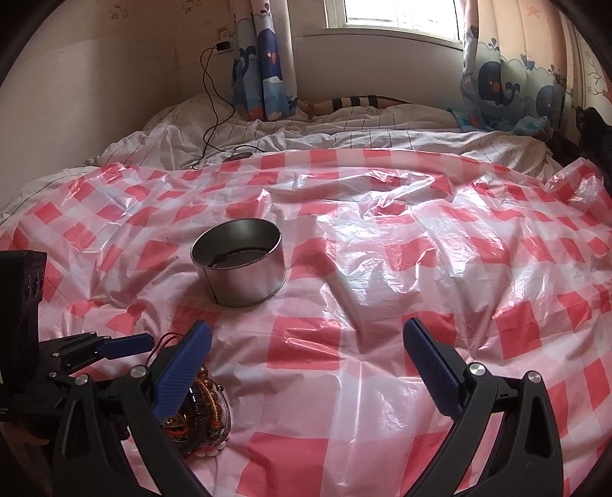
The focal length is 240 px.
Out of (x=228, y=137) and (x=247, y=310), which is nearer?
(x=247, y=310)

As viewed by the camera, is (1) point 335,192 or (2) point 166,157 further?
(2) point 166,157

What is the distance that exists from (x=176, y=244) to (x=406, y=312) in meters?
0.306

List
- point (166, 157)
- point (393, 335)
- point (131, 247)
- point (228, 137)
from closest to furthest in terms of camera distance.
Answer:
point (393, 335) → point (131, 247) → point (166, 157) → point (228, 137)

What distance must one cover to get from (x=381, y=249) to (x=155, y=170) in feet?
2.113

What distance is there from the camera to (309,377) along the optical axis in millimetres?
160

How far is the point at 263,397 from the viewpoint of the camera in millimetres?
153

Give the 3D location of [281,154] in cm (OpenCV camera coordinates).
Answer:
(-5.9, -23.4, 50.3)

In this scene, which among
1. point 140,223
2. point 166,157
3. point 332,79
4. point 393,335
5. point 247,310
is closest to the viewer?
point 393,335

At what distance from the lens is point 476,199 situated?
1.182ft

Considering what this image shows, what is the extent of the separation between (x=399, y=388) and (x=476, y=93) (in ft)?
3.388

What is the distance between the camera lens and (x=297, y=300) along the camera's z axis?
0.228m

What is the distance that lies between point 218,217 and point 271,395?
0.264 meters

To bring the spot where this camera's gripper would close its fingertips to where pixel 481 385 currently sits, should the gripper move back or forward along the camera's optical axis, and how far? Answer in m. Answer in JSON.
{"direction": "back", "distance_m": 0.077}

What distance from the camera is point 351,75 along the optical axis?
78.1 cm

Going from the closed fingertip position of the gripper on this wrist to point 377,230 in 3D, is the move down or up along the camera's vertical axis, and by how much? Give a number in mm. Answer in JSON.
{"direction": "up", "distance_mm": 71}

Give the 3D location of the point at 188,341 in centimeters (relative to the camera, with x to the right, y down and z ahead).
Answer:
(-5.1, 3.7, 8.7)

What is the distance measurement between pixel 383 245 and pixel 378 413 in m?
0.190

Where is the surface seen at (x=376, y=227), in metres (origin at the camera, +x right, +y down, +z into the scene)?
(0.093, -0.039, 0.308)

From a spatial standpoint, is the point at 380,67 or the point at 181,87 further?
the point at 181,87

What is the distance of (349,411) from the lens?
0.133 m

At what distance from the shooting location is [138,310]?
229mm

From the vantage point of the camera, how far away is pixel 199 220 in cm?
32.9

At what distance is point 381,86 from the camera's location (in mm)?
791

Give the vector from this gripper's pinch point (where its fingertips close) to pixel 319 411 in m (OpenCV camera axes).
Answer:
(0.007, 0.070, 0.007)

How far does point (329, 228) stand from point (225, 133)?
0.629 metres

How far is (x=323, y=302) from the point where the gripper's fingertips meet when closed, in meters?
0.093
